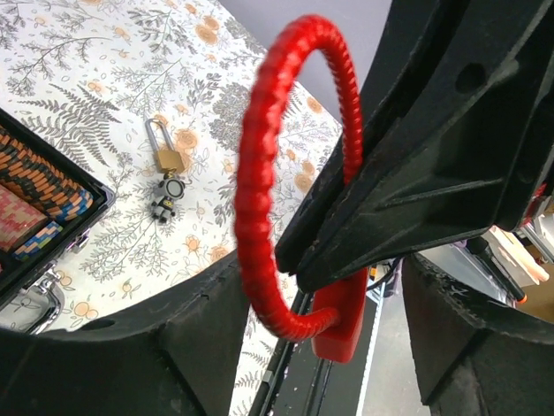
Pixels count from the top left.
**What's the distance to the black case at pixel (20, 273) from the camera position? Use a full sentence.**
The black case at pixel (20, 273) sits 290 mm from the camera.

**Please say if the black case at pixel (20, 273) is on the left or right of the tool. Use a full sentence.**
To bring the tool in line with the black case at pixel (20, 273), nudge it left.

